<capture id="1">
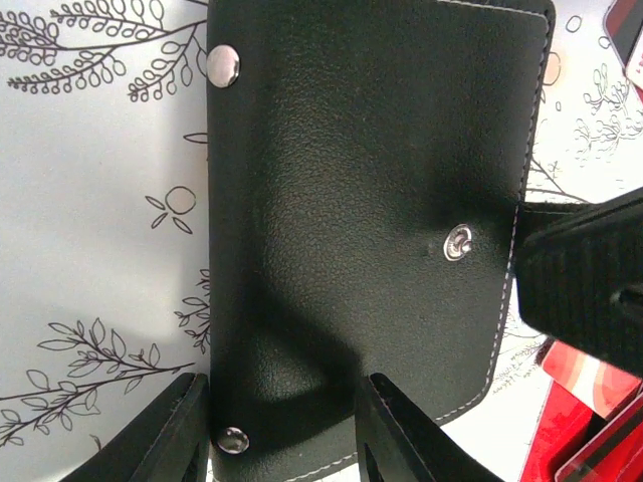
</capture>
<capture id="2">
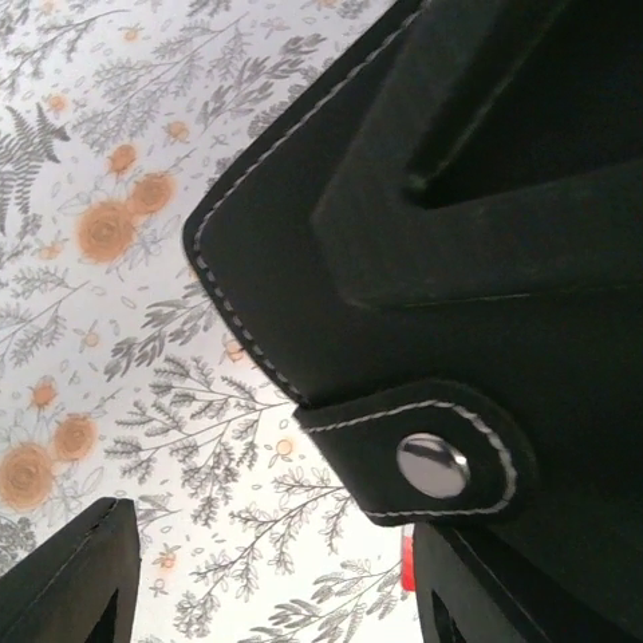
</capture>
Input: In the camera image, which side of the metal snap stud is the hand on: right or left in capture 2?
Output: Left
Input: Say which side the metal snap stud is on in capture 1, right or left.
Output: Left
